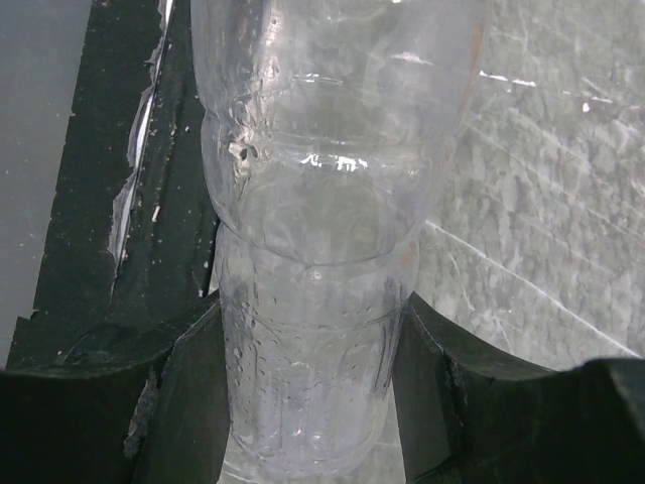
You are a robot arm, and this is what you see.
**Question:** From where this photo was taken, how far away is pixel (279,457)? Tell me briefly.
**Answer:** Pixel (279,457) sits about 0.134 m away.

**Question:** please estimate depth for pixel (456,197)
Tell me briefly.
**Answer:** 0.295 m.

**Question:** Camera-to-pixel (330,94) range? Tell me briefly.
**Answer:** The depth is 0.126 m.

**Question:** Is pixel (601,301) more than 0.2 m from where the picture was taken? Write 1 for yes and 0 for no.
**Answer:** 1

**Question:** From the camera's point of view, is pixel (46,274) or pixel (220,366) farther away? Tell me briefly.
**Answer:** Pixel (46,274) is deeper.

